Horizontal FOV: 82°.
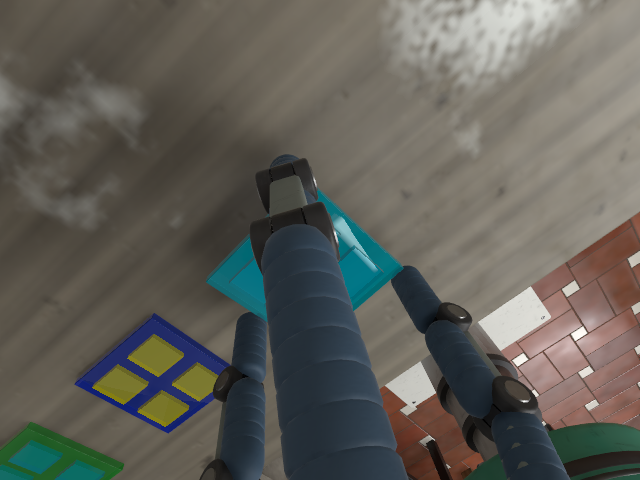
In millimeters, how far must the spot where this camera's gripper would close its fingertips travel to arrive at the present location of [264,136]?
70

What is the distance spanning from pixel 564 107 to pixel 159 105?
0.647 ft

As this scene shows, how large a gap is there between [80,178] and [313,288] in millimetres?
160

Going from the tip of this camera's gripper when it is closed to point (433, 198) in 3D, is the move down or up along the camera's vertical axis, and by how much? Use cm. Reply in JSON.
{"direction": "up", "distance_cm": 3.9}

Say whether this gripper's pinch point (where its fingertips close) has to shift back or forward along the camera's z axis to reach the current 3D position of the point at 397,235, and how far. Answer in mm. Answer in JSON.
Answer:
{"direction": "forward", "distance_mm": 34}

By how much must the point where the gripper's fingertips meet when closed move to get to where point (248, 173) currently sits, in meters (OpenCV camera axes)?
(-0.035, -0.049, 0.007)

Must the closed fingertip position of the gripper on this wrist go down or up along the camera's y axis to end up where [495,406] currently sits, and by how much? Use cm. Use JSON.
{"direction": "down", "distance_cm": 3.9}

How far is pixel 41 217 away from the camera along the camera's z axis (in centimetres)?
17.9

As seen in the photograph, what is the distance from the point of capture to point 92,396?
0.766ft

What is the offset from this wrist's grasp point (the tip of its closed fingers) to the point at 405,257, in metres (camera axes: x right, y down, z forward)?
(0.051, -0.006, 0.041)

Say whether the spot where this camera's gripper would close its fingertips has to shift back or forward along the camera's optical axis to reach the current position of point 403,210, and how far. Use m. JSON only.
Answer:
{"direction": "forward", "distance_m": 0.027}

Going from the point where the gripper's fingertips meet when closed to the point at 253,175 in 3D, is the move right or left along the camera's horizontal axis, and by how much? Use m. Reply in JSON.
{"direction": "left", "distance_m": 0.032}

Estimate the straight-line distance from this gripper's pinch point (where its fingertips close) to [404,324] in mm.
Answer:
94

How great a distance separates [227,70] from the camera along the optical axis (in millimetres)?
160

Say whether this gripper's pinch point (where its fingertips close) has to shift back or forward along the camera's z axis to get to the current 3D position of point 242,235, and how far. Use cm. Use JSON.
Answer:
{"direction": "forward", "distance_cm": 2.1}

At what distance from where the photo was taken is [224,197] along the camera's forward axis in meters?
0.186

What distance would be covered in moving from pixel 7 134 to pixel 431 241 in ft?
0.699

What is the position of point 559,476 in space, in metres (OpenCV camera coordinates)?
(0.064, 0.063, 0.098)

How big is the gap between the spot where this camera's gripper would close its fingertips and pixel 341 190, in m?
0.047

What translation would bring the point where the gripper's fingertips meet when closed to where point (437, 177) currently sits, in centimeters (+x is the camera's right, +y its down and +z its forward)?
(6.3, -4.9, 2.1)
